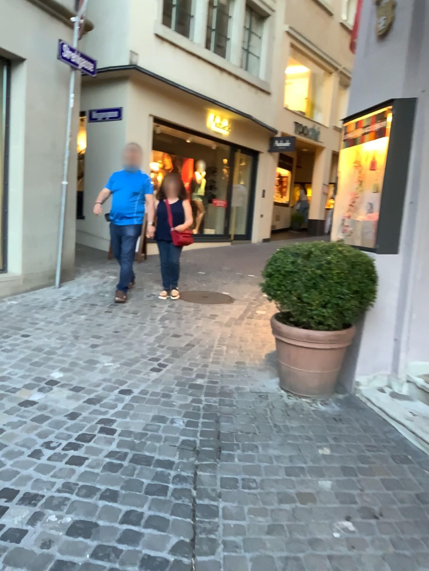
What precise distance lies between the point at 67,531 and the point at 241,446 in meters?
0.98

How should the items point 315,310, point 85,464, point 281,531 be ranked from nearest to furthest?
point 281,531
point 85,464
point 315,310

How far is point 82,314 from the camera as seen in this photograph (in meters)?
4.74

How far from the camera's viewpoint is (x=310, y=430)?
2.69 metres

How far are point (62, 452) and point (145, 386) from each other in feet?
3.03

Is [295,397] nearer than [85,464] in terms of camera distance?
No

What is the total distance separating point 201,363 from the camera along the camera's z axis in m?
3.63

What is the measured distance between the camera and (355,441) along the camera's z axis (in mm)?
2596

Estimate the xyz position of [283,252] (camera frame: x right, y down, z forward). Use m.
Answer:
(0.46, -0.18, 3.16)

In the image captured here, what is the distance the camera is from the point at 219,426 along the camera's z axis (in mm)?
2670

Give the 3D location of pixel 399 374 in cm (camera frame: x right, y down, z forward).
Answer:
(123, 63, 315)

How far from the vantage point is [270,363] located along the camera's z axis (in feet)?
12.2

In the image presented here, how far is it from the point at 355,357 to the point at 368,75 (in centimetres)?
191

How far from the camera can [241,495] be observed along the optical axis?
2066mm

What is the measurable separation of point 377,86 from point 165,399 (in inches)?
96.8

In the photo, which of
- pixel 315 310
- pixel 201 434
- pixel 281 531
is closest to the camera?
pixel 281 531

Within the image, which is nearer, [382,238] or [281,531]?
[281,531]

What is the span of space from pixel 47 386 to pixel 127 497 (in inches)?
50.0

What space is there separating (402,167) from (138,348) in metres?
2.37

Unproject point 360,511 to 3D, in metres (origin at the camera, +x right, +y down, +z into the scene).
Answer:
(0.61, 0.97, 2.01)

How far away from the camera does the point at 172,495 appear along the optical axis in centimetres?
203

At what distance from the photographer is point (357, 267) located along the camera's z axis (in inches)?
116
